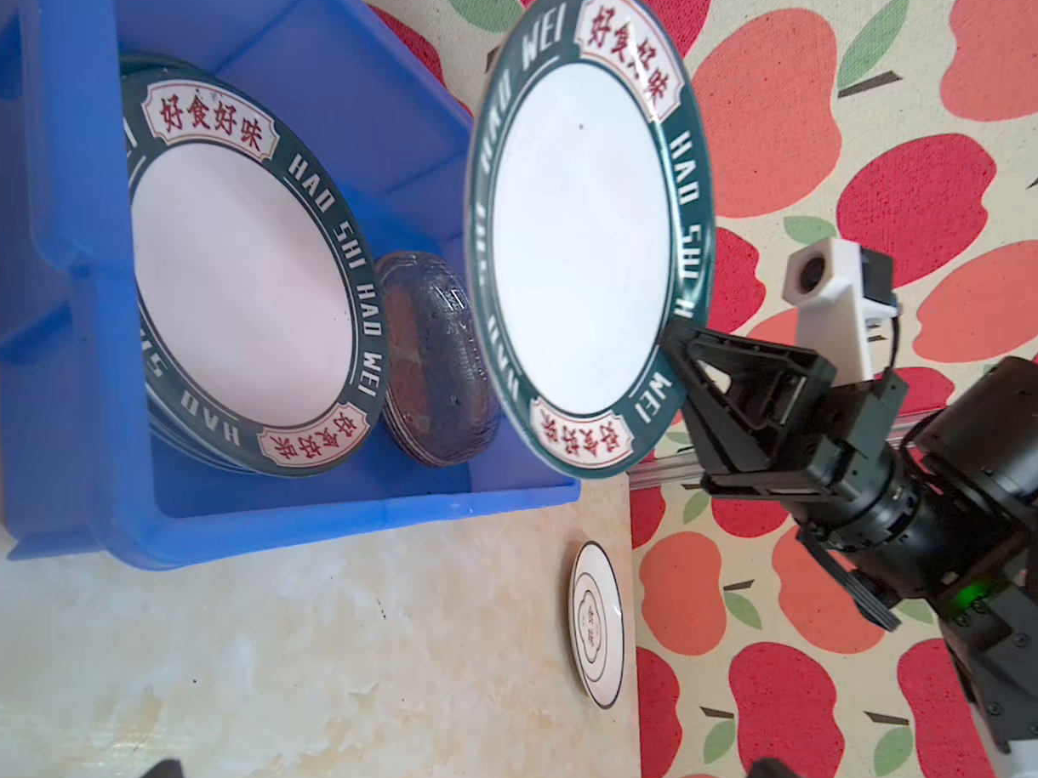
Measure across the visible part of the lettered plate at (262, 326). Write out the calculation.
Actual span ≈ 17.8 cm
Opposite edges: (243, 94), (273, 473)
Span in the image = sqrt((273 - 243)^2 + (473 - 94)^2) = 380 px
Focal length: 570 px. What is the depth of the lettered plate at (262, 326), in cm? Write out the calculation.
Depth = focal length * actual span / span in the image = 570 * 17.8 / 380 = 26.7 cm
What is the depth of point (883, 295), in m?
0.314
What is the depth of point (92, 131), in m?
0.154
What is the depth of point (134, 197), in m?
0.235
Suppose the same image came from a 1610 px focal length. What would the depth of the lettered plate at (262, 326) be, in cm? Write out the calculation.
Depth = focal length * actual span / span in the image = 1610 * 17.8 / 380 = 75.4 cm
